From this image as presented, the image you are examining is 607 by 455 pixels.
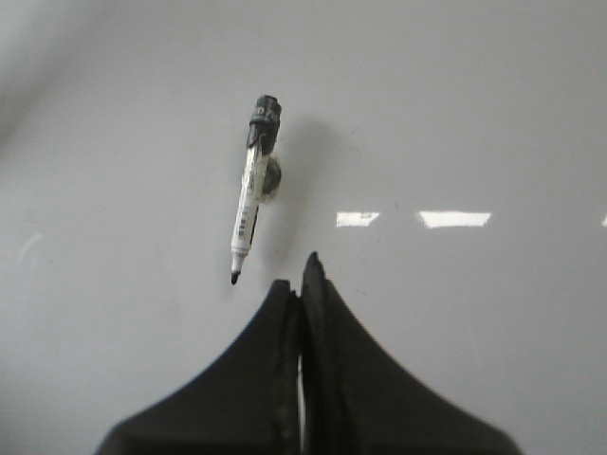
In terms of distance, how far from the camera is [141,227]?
360mm

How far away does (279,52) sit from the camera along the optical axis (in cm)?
37.5

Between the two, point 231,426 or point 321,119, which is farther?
point 321,119

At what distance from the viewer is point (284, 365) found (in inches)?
3.19

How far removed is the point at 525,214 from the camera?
1.161ft

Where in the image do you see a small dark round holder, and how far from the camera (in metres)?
(271, 179), 0.350 metres

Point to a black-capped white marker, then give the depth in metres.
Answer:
(249, 199), 0.336 metres

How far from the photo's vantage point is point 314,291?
0.355 feet

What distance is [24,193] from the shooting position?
1.197 ft

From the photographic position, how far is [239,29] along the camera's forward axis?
0.378 meters

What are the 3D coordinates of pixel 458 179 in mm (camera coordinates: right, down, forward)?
(119, -21, 359)

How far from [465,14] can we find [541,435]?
32.1cm

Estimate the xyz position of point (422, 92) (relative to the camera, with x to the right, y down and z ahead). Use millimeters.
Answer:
(93, -90, 368)

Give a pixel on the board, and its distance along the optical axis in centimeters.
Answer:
(474, 114), 36.5 centimeters

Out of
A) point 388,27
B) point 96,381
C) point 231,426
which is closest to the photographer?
point 231,426

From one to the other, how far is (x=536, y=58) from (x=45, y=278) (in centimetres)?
41.5

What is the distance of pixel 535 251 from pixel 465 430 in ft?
1.076

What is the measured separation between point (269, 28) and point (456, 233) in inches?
8.64

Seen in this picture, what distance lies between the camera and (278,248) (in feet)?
1.169

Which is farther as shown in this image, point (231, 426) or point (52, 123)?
point (52, 123)
